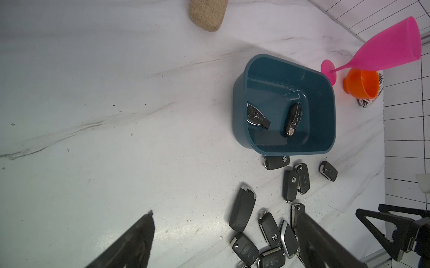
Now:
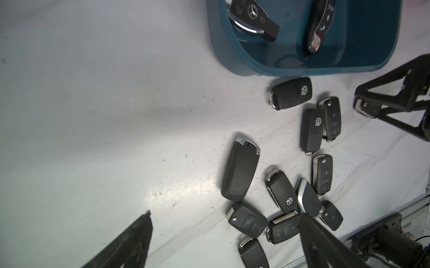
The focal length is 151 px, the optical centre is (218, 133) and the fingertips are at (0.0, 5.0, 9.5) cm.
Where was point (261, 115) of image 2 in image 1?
[257, 172]
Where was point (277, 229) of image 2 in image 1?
[265, 260]
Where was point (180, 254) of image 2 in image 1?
out of view
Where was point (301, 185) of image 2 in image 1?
[283, 225]
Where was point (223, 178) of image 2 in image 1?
[231, 214]
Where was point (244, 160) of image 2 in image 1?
[246, 201]
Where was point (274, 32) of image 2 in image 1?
[267, 125]
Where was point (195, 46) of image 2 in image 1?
[223, 129]
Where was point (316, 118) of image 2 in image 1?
[292, 177]
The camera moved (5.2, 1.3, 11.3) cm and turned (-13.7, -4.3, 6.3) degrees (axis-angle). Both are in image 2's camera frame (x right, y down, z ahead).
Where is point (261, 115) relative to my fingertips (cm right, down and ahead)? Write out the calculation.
Same point in image 1: (257, 172)
Lens distortion: small, but non-square pixels can throw off triangulation
Depth by eye ≈ 21.0 cm
Right of the camera = (x - centre x) * depth / focal length = (261 - 218) * 21.0 / 151 = 6.0 cm
Down from the camera = (y - centre y) * depth / focal length = (115 - 133) * 21.0 / 151 = -2.5 cm
From the fingertips = (right, down, depth) - fingertips = (6.0, -2.5, 21.0) - (0.0, 5.0, 9.5) = (6.0, -7.5, 11.5) cm
Would the fingertips close on that exact spot? no
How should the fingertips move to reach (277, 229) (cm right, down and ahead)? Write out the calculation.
Same point in image 1: (265, 260)
Lens distortion: small, but non-square pixels can throw off triangulation
Depth by eye ≈ 23.5 cm
Right of the camera ≈ 9.1 cm
Down from the camera ≈ 14.1 cm
From the fingertips = (right, down, depth) - fingertips = (9.1, 14.1, 23.5) - (0.0, 5.0, 9.5) = (9.1, 9.1, 14.0) cm
Would the fingertips close on that exact spot? no
